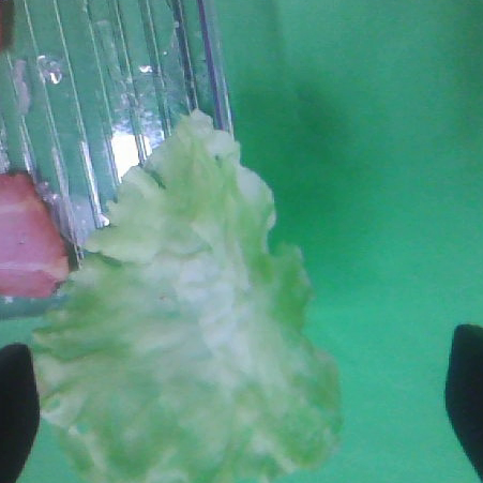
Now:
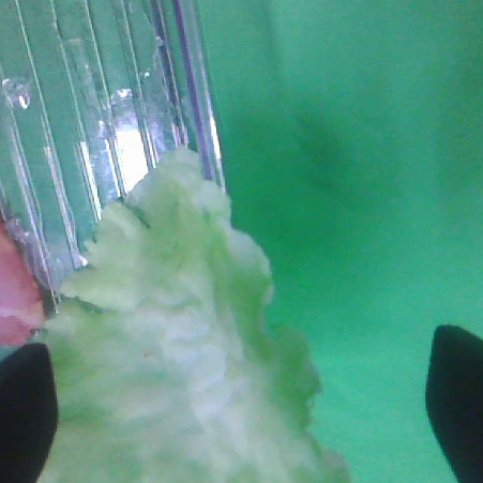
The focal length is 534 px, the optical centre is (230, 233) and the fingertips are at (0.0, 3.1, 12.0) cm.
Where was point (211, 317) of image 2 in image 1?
[220, 258]
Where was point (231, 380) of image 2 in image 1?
[238, 309]
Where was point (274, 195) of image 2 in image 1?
[277, 163]
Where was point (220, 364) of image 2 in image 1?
[228, 298]
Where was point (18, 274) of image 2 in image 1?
[46, 231]
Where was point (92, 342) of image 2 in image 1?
[113, 289]
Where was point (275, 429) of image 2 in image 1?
[275, 343]
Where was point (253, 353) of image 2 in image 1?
[256, 277]
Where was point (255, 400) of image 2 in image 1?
[258, 320]
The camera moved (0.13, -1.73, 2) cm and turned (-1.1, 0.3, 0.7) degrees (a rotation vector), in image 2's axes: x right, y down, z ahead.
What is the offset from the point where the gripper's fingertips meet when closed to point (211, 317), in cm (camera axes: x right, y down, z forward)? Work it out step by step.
Same point in image 1: (220, 258)
Lens distortion: small
Without the rotation = (220, 258) rotated by (1.1, -0.3, -0.7) degrees = (217, 248)
Parallax in y = 248 − 317 = -69 px
Pixels from centre = 248 − 233 = 15 px
Depth = (focal length × move down − pixels from centre × move ahead) / parallax = (534 × (-1.73) − 15 × 2) / (-69) = (-923.82 − 30) / (-69) = -953.82 / (-69) = 13.8 cm
Right of the camera = (x − centre x) × depth / focal length = (211 − 230) × 13.8 / 534 = -0.5 cm
Down from the camera = (y − centre y) × depth / focal length = (317 − 233) × 13.8 / 534 = 2.2 cm
From the fingertips = (right, down, depth) − fingertips = (-0.5, 2.2, 13.8) − (0.0, 3.1, 12.0) = (-0.5, -0.9, 1.8) cm
Between the fingers? no
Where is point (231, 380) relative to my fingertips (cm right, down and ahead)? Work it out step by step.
Same point in image 1: (238, 309)
Lens distortion: small
Without the rotation = (238, 309) rotated by (1.1, -0.3, -0.7) degrees = (236, 298)
Parallax in y = 298 − 380 = -82 px
Pixels from centre = 298 − 233 = 65 px
Depth = (focal length × move down − pixels from centre × move ahead) / parallax = (534 × (-1.73) − 65 × 2) / (-82) = (-923.82 − 130) / (-82) = -1053.82 / (-82) = 12.9 cm
Right of the camera = (x − centre x) × depth / focal length = (231 − 230) × 12.9 / 534 = 0.0 cm
Down from the camera = (y − centre y) × depth / focal length = (380 − 233) × 12.9 / 534 = 3.6 cm
From the fingertips = (right, down, depth) − fingertips = (0.0, 3.6, 12.9) − (0.0, 3.1, 12.0) = (0.0, 0.5, 0.9) cm
Between the fingers? maybe
